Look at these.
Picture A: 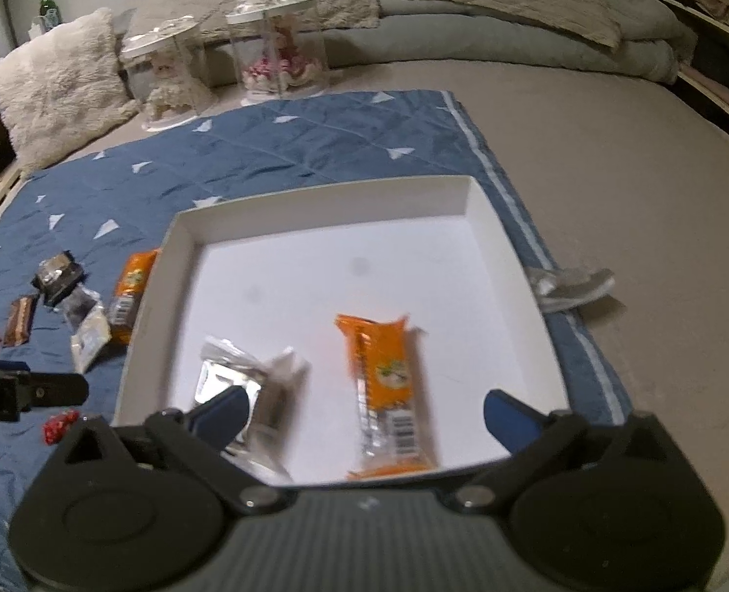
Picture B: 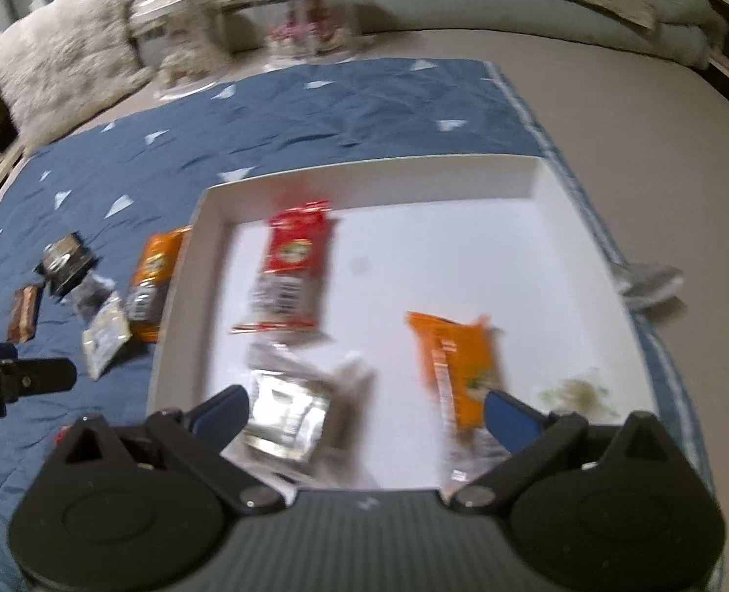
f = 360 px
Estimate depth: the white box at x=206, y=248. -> 30.2 cm
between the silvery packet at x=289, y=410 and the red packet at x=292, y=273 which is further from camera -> The red packet
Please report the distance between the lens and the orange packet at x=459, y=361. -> 21.8 cm
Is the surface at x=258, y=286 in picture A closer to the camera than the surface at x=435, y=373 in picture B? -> No
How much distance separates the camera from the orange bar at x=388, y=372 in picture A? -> 24.8 cm
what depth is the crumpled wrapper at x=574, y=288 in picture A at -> 29.7 cm
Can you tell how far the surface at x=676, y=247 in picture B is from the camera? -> 30.7 cm
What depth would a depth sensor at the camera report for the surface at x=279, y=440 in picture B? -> 19.7 cm
